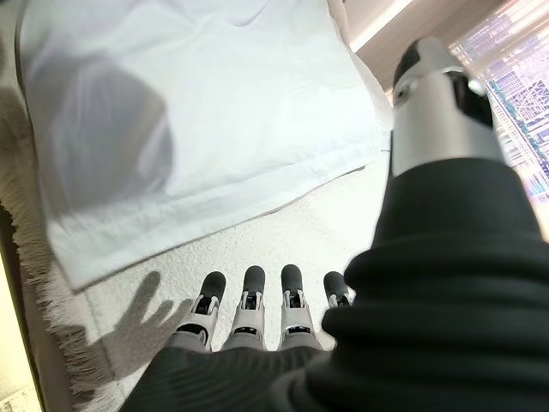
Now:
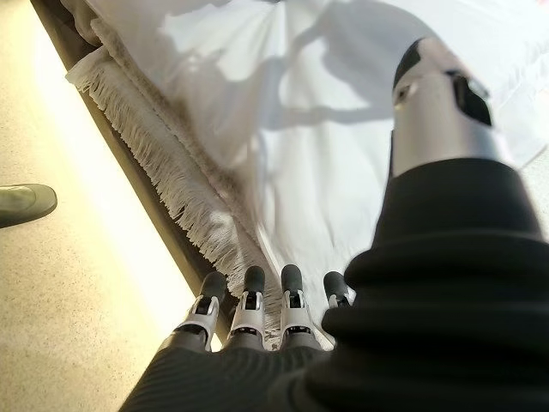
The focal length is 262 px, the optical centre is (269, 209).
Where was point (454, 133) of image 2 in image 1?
on the gripper
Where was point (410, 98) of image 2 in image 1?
on the gripper
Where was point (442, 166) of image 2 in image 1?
on the gripper
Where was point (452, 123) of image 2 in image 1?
on the gripper
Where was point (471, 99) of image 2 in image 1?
on the gripper
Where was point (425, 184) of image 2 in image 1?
on the gripper
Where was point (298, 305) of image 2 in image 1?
on the gripper
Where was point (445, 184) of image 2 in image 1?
on the gripper
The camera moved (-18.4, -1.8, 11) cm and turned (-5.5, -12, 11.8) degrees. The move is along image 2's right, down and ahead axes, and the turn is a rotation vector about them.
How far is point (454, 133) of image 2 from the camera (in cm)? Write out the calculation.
Same point in image 1: it moves with the camera, so can't triangulate
Estimated depth ~ 5.8 cm
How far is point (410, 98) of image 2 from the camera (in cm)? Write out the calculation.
Same point in image 1: it moves with the camera, so can't triangulate
Estimated depth ~ 7.0 cm
